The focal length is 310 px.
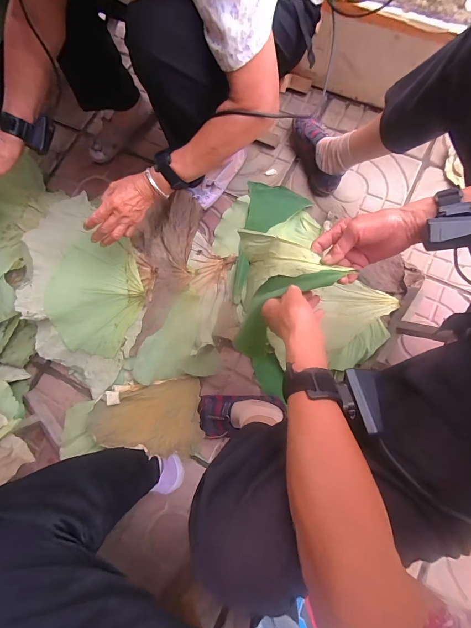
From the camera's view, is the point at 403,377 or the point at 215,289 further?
the point at 215,289

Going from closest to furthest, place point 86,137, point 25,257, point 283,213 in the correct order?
point 25,257, point 283,213, point 86,137

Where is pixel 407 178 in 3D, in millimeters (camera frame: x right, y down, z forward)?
(454, -358, 812)

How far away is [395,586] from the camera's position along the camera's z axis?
174 millimetres

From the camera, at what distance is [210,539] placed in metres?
0.251

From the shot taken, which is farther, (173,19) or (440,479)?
(173,19)

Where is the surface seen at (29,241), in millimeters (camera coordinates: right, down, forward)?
(-465, -164, 695)

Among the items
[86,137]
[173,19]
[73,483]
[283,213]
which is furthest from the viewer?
[86,137]

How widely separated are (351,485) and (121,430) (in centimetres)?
48.2

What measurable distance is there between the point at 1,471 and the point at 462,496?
1.930 feet

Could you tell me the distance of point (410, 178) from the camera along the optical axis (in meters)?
0.811

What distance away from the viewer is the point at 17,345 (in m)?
0.725

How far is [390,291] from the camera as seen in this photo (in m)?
0.728

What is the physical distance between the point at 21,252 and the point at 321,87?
913 mm

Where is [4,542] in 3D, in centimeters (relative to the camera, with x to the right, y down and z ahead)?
(-21.5, 21.2, 28.6)

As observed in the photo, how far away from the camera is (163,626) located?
320 mm

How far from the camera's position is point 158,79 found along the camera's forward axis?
1.474ft

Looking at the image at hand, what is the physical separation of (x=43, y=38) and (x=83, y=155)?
0.350 meters

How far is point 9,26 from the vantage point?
21.77 inches

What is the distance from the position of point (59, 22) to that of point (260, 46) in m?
0.403

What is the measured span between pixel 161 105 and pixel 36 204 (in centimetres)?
49.5

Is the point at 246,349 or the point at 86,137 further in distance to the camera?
the point at 86,137

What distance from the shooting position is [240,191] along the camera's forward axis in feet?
2.743
